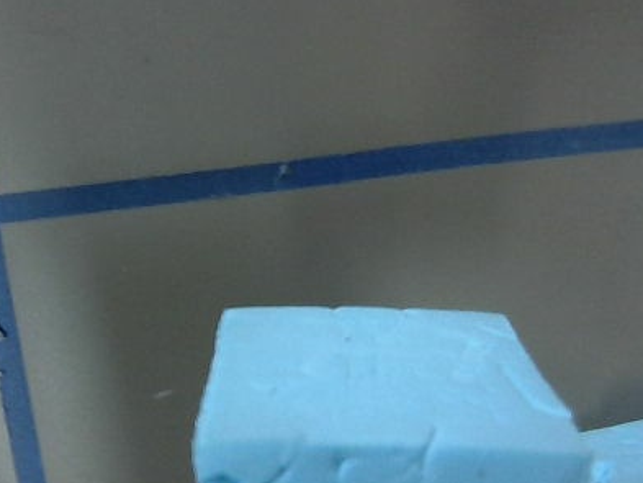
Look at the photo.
**Question:** Camera distance of the spot at pixel column 128, row 108 in metres?
**Answer:** 0.246 metres

**Question:** I'd like the distance from the camera to the spot at pixel column 409, row 449. Use metres.
**Answer:** 0.122 metres

**Question:** Tell me the distance from the camera to the spot at pixel column 303, row 194. Use metres.
**Answer:** 0.258 metres

**Question:** The spot at pixel column 368, row 136 is how far from the camera in metres?
**Answer:** 0.255 metres

**Question:** distance from camera to the spot at pixel column 257, row 138 in metres?
**Answer:** 0.252 metres

**Question:** Which is closer: the spot at pixel column 429, row 380, the spot at pixel column 210, row 452?
**Answer:** the spot at pixel column 210, row 452

